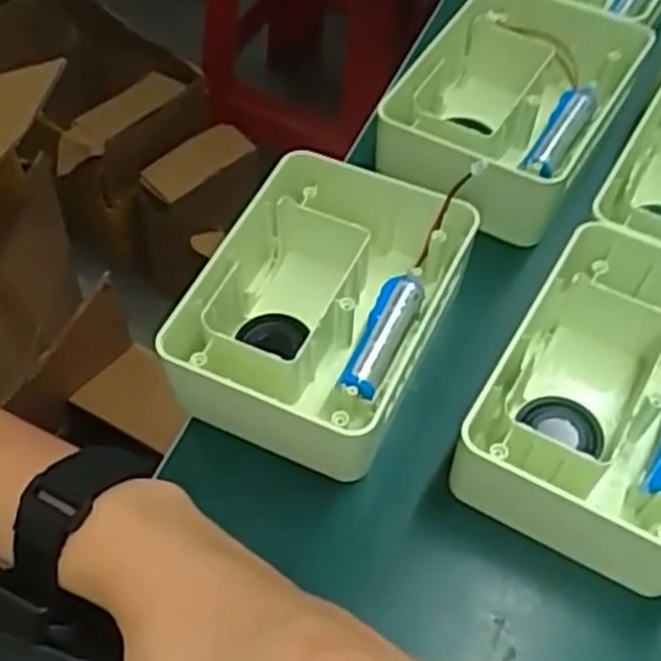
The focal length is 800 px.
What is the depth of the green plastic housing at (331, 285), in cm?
38.9
